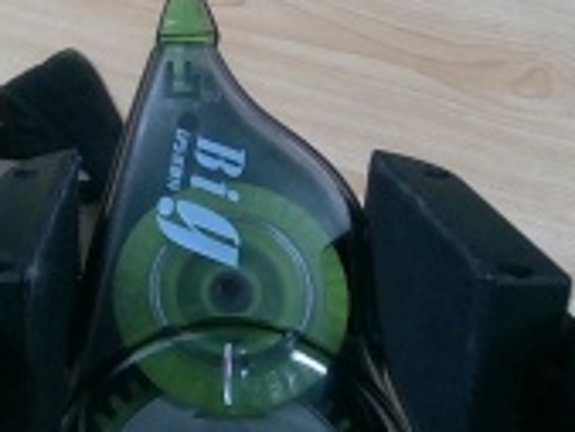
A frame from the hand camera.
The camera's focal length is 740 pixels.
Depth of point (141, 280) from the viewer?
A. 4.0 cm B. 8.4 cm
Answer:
B
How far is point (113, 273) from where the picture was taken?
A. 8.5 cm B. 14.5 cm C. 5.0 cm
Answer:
A
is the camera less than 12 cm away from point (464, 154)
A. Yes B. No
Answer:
B
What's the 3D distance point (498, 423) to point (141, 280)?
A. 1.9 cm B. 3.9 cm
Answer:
B
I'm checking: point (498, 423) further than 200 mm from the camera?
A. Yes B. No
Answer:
B
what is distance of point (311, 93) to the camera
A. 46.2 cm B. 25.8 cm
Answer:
B
